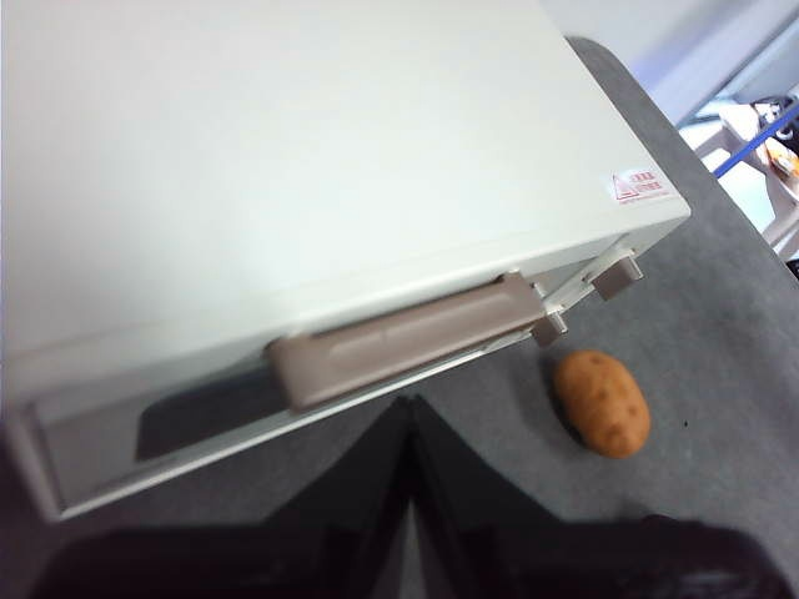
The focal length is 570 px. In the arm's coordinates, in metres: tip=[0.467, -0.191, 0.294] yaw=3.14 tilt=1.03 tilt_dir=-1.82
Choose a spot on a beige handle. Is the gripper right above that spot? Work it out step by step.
Beige handle: at (400, 341)
Spot straight below the gripper: (329, 518)
Error right in the picture ≈ 0.027 m
Error up in the picture ≈ 0.075 m
Picture right, in the arm's axes = (cos(yaw), sin(yaw)) = (cos(3.14), sin(3.14)) = (-1.000, 0.002)
Picture up, in the arm's axes = (-sin(yaw), cos(yaw)) = (-0.002, -1.000)
Move = error right × picture right + error up × picture up = 0.027 × (-1.000, 0.002) + 0.075 × (-0.002, -1.000) = (-0.027, -0.075) m
Target = tip + move = (0.467, -0.191) + (-0.027, -0.075) = (0.440, -0.266) m
Length of the move = √((-0.027)² + (-0.075)²) = 0.080 m
Lined up (within 0.02 m)? 0.080 ≥ 0.02, so no
